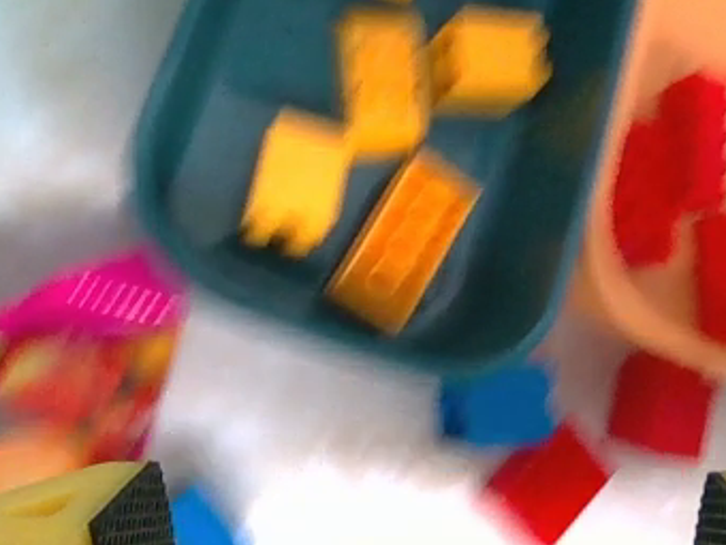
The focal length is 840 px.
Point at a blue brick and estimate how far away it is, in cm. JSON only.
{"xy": [496, 409], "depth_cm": 33.5}
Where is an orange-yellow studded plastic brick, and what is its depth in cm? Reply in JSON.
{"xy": [391, 263], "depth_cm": 33.5}
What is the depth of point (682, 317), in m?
0.408
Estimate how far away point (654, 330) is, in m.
0.331
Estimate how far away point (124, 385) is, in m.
0.282
